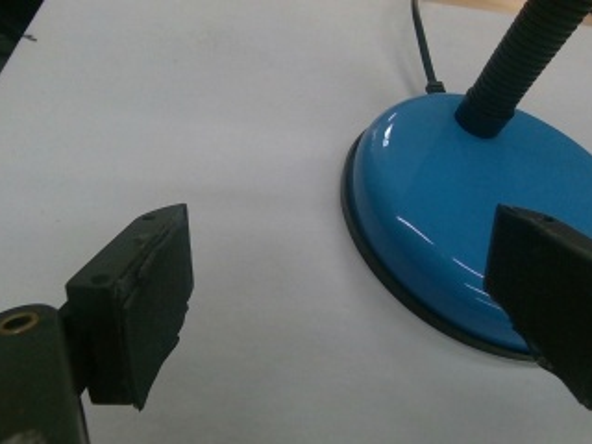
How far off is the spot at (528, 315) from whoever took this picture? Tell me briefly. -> The depth of the spot at (528, 315) is 3.4 inches.
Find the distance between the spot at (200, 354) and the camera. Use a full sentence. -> The range from the camera to the spot at (200, 354) is 5.2 inches.
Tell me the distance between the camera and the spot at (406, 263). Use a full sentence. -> From where the picture was taken, the spot at (406, 263) is about 6.0 inches away.
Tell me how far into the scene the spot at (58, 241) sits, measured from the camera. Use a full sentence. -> The camera is separated from the spot at (58, 241) by 5.8 inches.
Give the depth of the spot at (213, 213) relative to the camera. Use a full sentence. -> The image puts the spot at (213, 213) at a depth of 6.6 inches.
